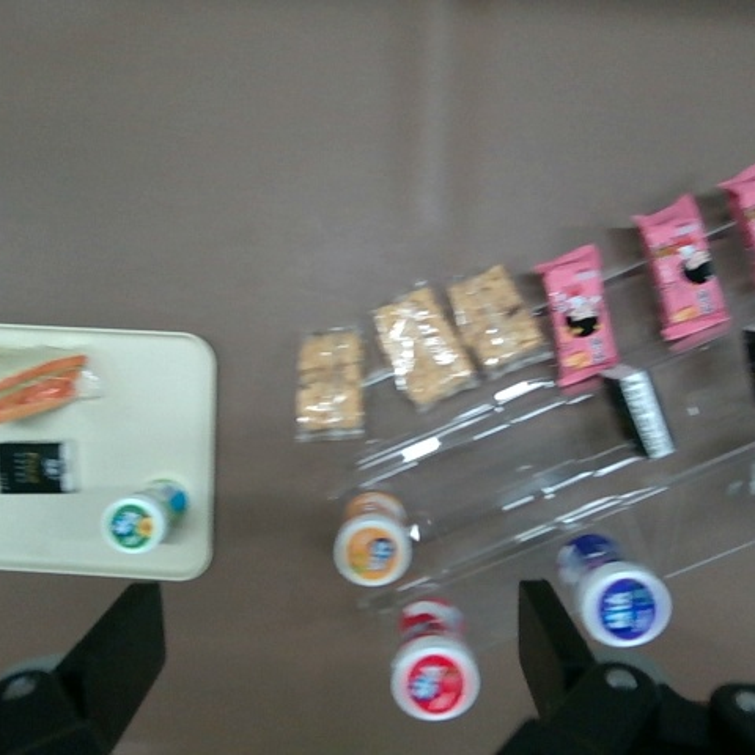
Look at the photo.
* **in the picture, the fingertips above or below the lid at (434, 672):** above
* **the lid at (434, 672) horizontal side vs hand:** right
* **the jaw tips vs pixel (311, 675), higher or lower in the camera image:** higher
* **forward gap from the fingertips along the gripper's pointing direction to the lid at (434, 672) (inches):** 9.5
